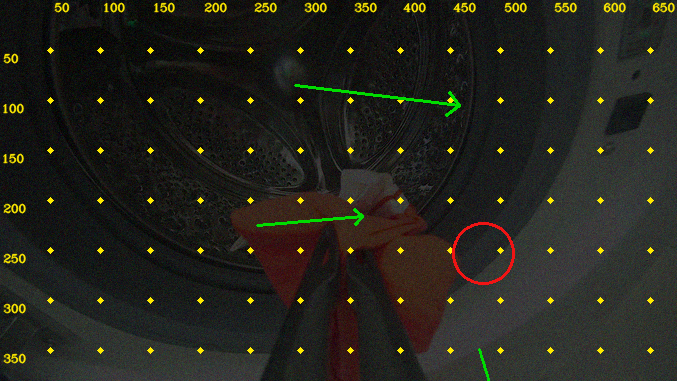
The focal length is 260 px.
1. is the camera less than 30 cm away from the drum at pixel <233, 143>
No.
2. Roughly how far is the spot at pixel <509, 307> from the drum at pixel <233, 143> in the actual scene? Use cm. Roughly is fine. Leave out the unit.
45
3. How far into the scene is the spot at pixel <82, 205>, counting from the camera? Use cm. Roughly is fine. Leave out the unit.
17
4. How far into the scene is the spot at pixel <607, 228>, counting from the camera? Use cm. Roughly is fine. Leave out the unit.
15
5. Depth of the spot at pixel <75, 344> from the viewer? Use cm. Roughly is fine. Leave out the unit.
17
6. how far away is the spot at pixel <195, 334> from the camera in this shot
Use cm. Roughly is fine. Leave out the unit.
18
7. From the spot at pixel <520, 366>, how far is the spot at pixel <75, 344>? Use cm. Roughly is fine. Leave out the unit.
36
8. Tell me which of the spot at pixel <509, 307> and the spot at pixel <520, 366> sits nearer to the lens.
spot at pixel <509, 307>
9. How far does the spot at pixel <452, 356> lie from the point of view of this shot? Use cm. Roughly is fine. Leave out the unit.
21
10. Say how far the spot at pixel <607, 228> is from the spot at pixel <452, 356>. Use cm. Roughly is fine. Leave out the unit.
14
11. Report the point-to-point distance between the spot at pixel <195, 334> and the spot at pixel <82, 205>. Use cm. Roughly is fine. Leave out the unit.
12
